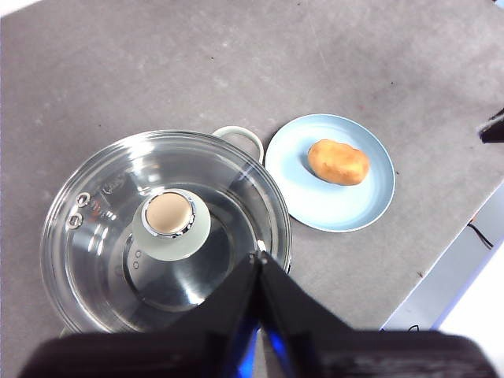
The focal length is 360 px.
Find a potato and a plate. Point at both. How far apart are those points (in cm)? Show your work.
Potato: at (339, 161), depth: about 51.2 cm
Plate: at (346, 206), depth: about 53.9 cm
Gap across the image: about 6.8 cm
Depth gap = 53.9 - 51.2 = 2.7 cm
Total distance = sqrt(gap across the image^2 + depth gap^2) = sqrt(6.8^2 + 2.7^2) = 7.3 cm
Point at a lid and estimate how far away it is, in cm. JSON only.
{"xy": [94, 205], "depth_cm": 38.0}
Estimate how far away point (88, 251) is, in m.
0.378
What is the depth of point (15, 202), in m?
0.503
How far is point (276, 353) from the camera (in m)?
0.088
